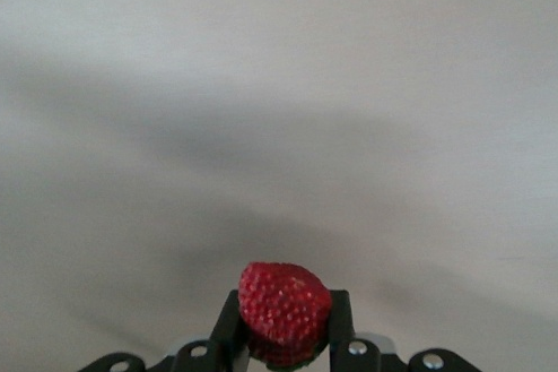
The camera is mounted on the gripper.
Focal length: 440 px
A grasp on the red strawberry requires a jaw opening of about 1.1 in.
